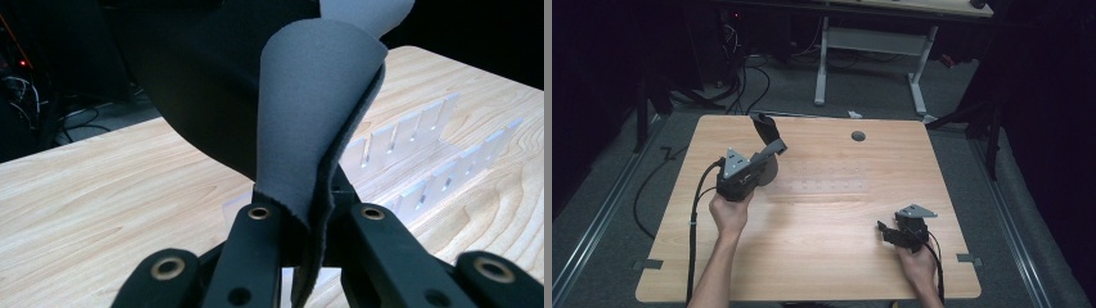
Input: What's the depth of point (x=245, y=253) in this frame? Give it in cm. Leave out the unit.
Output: 6.2
